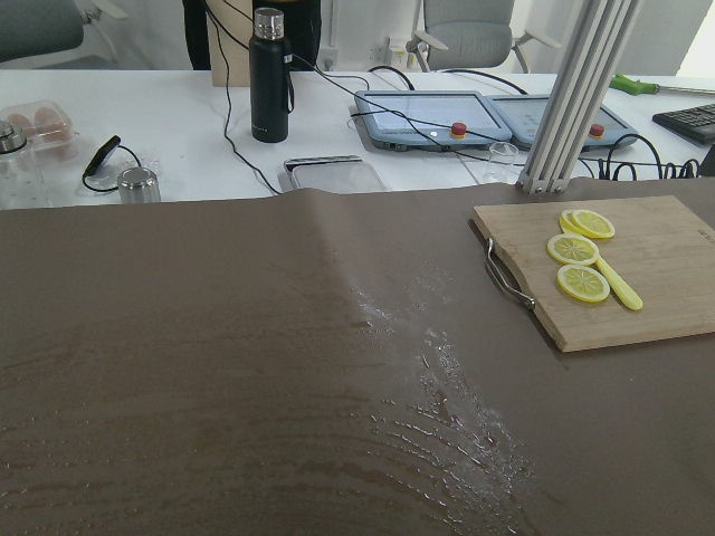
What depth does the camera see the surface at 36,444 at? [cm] That's 40.1 centimeters.
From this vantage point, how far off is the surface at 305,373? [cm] I'd say 47.8 centimeters.
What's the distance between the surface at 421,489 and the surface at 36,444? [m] About 0.302 meters.
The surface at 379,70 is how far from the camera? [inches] The camera is 51.7 inches from the surface at 379,70.
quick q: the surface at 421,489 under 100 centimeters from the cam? Yes
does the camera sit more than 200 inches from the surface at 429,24 No
